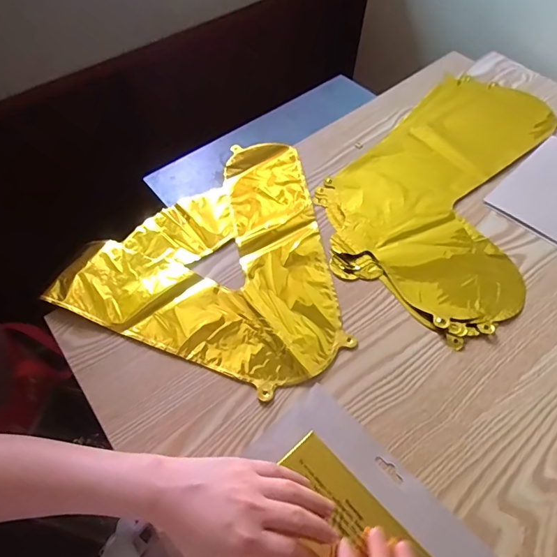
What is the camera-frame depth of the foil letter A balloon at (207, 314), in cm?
52.4
